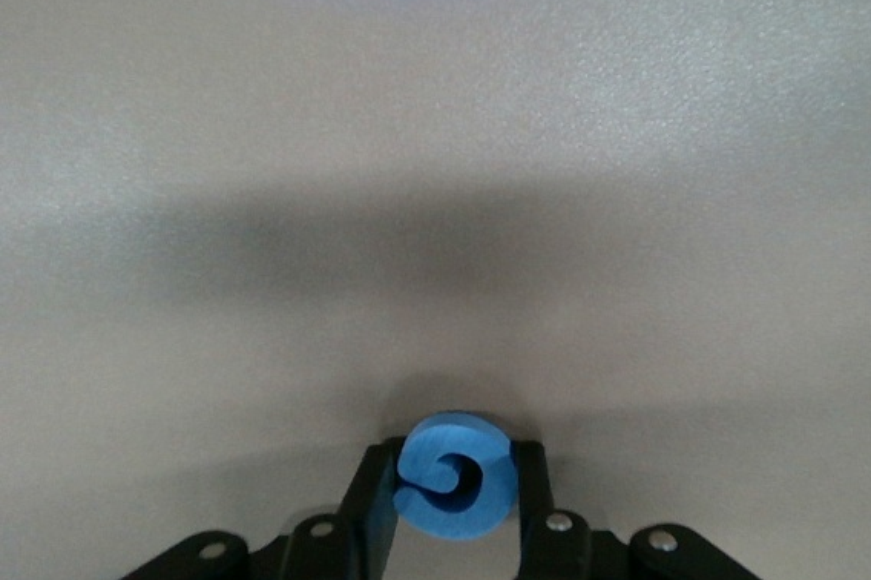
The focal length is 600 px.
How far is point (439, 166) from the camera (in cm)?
14.2
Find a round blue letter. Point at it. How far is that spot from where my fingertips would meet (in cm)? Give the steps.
Where the fingertips would meet: pixel (454, 474), depth: about 16.4 cm
Round blue letter: pixel (453, 471), depth: about 14.8 cm
Forward = object depth - fingertip depth = 14.8 - 16.4 = -1.6 cm
Right of the fingertips: about 0.1 cm
Down from the fingertips: about -0.6 cm
Distance = sqrt(forward^2 + right^2 + down^2) = sqrt((-1.6)^2 + 0.1^2 + (-0.6)^2) = 1.7 cm
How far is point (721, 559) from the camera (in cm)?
10.3
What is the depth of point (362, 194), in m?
0.144
